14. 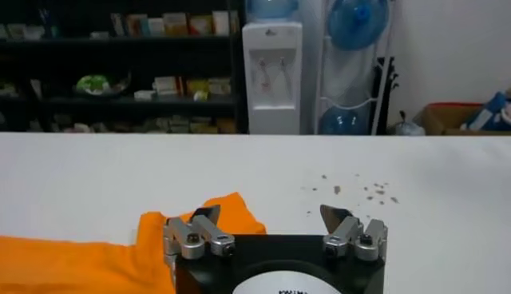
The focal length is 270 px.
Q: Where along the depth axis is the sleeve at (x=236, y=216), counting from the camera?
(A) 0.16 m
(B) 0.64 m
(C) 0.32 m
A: C
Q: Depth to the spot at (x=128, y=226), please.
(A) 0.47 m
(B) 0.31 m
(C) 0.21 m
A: B
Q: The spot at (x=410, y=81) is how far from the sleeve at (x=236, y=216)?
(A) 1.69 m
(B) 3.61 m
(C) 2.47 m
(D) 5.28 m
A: A
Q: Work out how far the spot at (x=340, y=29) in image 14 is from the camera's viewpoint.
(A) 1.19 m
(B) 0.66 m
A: A
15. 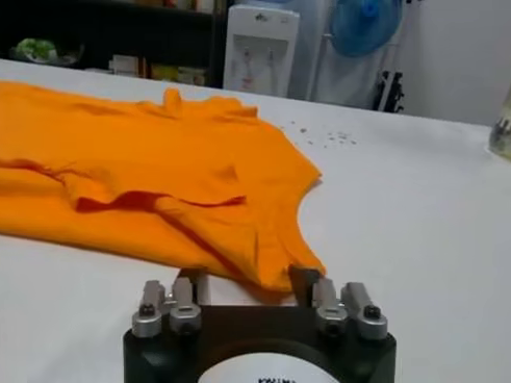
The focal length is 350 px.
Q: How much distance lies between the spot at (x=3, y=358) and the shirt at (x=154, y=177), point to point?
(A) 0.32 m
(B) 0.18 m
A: B
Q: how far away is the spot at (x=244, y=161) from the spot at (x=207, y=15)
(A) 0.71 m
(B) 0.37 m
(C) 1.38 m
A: C
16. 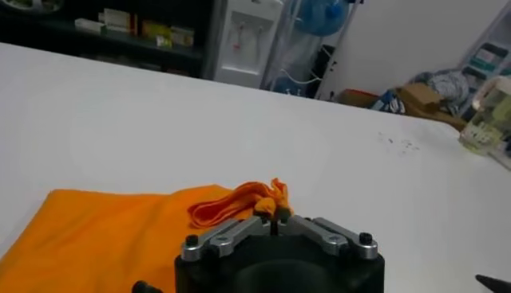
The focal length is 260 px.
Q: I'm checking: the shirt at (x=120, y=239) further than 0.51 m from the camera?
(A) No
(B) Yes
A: A
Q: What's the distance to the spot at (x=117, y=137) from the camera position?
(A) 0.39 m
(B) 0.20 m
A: A
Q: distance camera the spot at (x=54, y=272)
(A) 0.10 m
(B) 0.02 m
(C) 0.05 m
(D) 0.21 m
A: D
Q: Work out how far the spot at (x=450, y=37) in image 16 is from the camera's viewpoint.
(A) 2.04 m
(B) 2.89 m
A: A
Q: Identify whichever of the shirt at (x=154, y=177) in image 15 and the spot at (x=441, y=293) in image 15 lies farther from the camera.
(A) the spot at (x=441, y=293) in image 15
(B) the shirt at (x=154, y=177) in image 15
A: B
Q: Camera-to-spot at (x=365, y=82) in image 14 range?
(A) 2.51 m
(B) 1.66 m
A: B
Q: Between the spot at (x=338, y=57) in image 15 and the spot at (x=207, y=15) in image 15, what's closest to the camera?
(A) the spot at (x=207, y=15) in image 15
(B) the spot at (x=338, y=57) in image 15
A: A
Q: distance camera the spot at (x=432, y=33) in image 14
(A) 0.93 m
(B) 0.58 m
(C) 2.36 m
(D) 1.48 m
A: D
